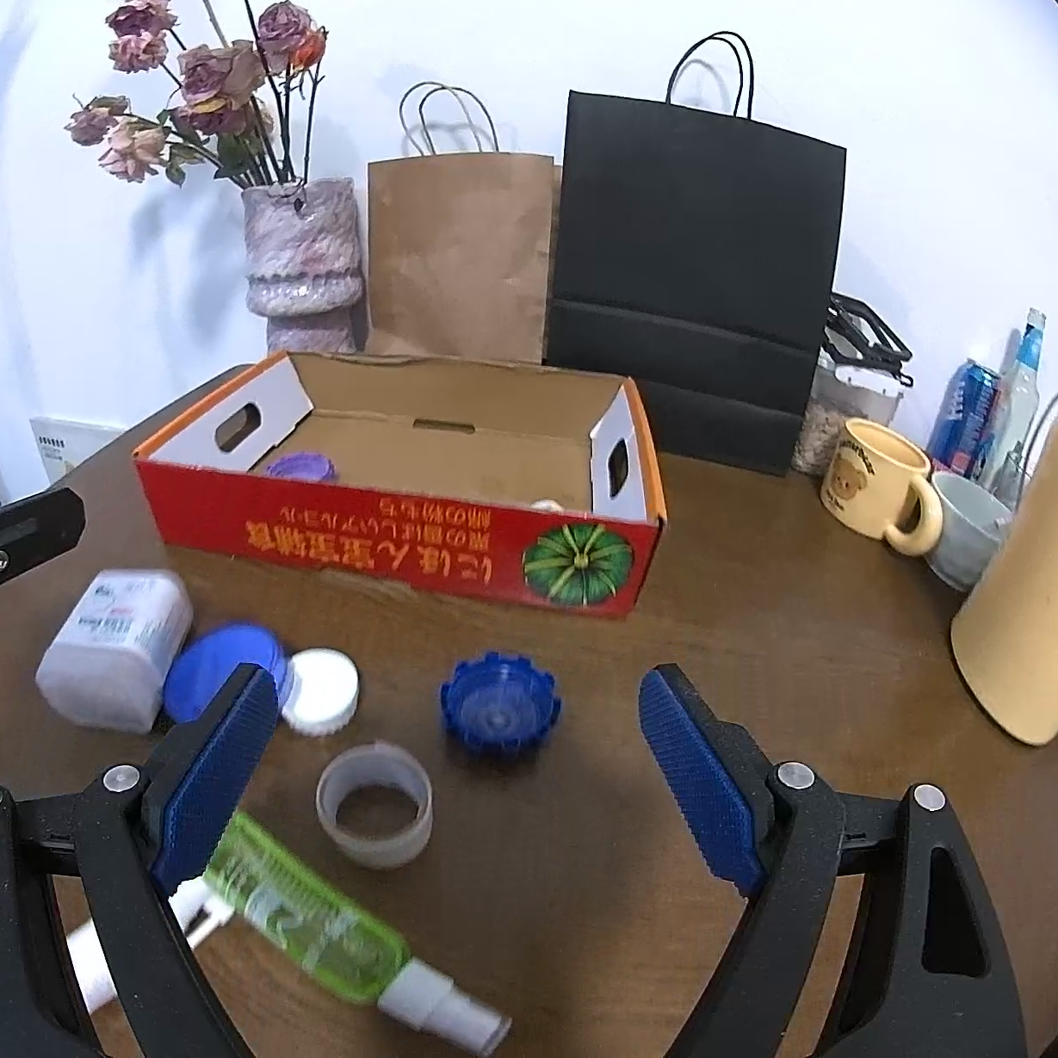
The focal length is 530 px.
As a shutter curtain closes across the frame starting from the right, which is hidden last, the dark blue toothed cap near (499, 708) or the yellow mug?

The dark blue toothed cap

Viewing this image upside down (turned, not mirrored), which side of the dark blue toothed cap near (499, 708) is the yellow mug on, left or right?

Left

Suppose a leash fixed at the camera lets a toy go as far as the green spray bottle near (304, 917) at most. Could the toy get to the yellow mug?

No

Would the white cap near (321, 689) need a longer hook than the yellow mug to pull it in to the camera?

No

